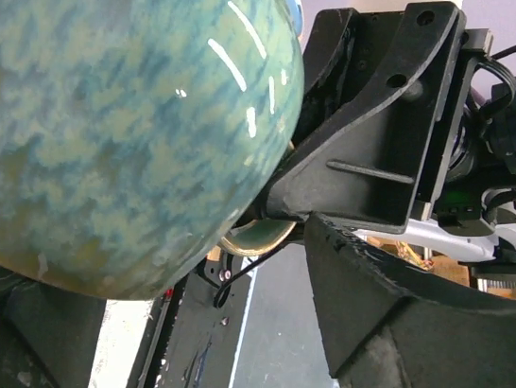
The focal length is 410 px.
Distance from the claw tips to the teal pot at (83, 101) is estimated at 8.4cm.
